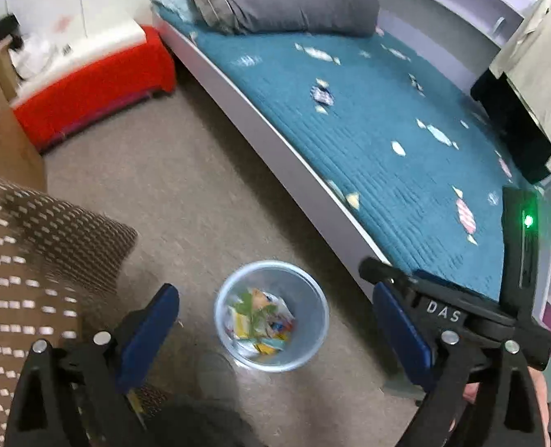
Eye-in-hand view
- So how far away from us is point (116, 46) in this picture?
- Roughly 705 mm from the viewpoint.
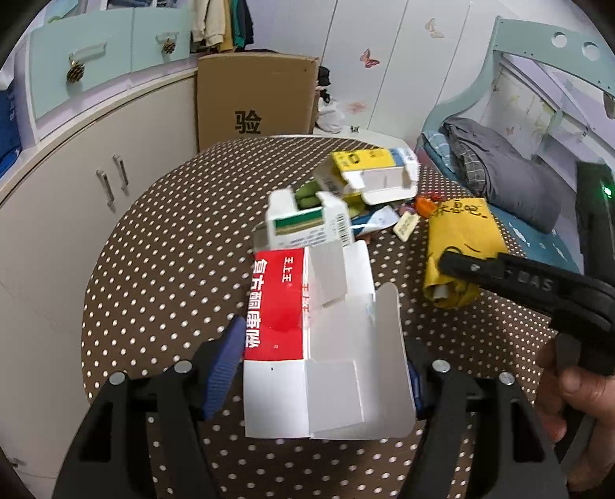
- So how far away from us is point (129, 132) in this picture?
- Roughly 460 mm from the viewpoint.
